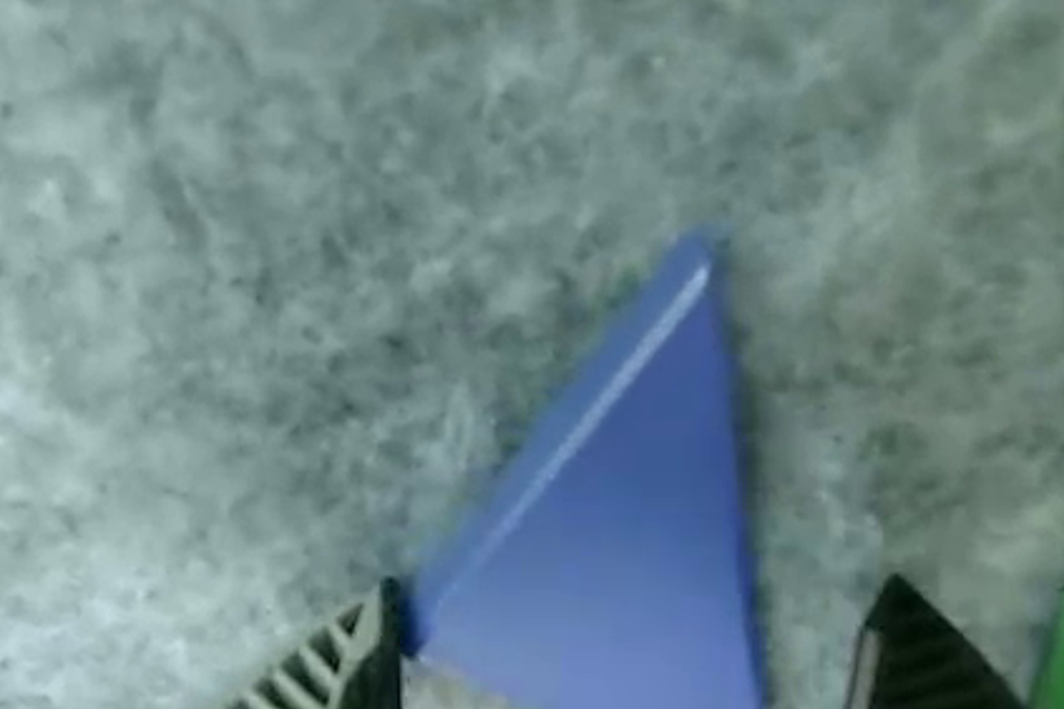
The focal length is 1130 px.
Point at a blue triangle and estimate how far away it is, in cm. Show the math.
Pixel: (589, 599)
Opposite edges: (447, 546), (742, 518)
Size in pixels = sqrt((742 - 447)**2 + (546 - 518)**2) = 296 px
Actual size ~ 2.9 cm
Distance from the camera = focal length * actual size / size in pixels = 1130 * 2.9 / 296 = 11.1 cm
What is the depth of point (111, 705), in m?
0.12
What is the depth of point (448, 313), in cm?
10.2
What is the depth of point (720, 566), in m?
0.11
